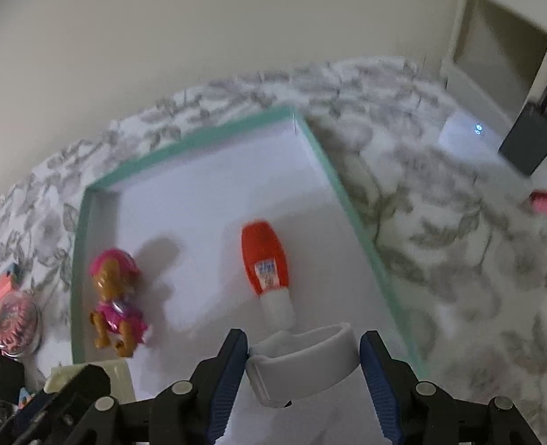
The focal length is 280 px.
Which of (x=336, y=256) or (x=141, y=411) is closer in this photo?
(x=141, y=411)

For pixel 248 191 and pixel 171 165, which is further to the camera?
pixel 171 165

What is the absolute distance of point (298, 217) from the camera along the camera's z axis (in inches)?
8.46

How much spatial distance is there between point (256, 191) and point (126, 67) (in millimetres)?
317

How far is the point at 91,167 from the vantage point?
312 mm

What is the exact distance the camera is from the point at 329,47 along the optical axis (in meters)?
0.358

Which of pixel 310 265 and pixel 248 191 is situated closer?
pixel 310 265

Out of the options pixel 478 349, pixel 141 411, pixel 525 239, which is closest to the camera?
pixel 141 411

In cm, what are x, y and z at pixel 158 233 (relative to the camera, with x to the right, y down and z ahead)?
(-10.2, 0.7, 22.7)

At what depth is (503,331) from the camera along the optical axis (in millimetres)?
141

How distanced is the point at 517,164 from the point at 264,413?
30.4cm

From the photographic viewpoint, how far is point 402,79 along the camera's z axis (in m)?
0.324

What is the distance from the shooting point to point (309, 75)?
34.1 cm

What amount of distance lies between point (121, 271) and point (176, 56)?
32.6 centimetres

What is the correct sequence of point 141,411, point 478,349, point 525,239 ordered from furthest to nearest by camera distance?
point 525,239 > point 478,349 > point 141,411

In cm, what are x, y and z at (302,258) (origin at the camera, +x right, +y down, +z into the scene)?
(2.0, 2.6, 19.5)

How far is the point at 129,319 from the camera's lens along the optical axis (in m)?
0.169

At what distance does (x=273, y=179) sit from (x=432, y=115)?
215 millimetres

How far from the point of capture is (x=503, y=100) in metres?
0.417

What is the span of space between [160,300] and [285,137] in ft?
0.617

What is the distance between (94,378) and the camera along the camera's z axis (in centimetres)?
9.8

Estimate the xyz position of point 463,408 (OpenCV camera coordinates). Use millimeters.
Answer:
(60, 57, 56)

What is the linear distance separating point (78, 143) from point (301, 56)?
0.379m
